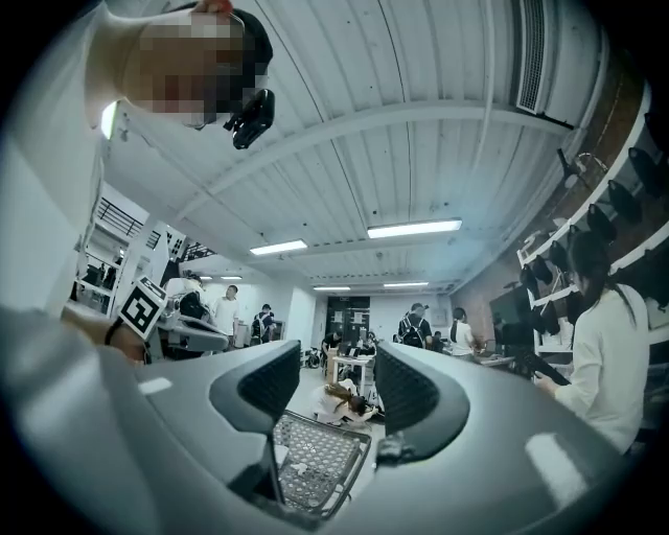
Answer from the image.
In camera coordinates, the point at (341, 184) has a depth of 1.6m.
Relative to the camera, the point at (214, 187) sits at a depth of 1.5m.
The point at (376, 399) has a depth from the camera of 1.7m.
